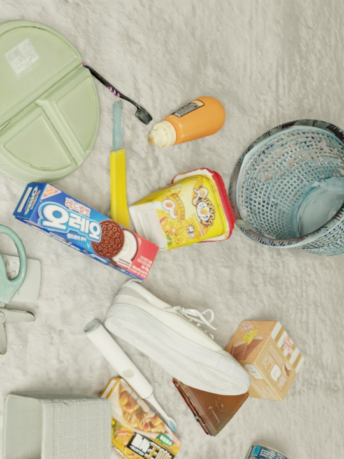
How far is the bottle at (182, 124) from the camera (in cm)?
95.6
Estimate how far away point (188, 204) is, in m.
0.83
